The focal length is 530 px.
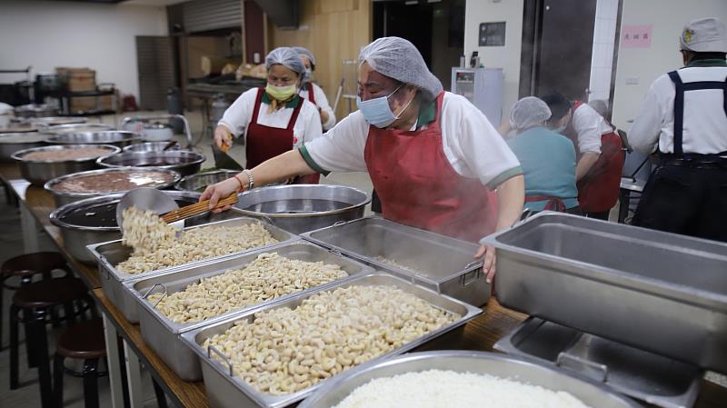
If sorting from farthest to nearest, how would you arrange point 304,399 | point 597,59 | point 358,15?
point 358,15 → point 597,59 → point 304,399

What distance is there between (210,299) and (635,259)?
3.67ft

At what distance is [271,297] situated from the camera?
58.4 inches

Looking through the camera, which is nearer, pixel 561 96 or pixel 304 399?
pixel 304 399

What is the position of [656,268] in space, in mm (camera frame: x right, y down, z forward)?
(698, 154, 1251)

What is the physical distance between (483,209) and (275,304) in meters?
0.99

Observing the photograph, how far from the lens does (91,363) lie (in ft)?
7.22

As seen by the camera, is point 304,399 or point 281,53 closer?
point 304,399

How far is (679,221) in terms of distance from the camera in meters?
2.96

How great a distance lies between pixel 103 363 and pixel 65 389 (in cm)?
22

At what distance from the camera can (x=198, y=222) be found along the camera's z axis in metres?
2.19

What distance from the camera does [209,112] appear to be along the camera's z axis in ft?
38.9

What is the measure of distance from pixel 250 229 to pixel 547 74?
403 cm

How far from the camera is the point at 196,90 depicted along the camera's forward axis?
35.2ft

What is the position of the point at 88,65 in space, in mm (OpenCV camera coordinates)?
(-8347, -4194, 15945)

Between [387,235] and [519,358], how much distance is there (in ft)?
2.98

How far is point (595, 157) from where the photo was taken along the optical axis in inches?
147

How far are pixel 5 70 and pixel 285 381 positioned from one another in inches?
675

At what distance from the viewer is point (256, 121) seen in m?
3.31

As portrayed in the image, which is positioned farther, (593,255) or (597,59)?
(597,59)

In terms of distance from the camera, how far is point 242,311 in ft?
4.41

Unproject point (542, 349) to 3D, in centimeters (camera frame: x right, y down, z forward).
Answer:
(40, 33, 118)

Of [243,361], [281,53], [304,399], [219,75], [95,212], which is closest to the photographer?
[304,399]
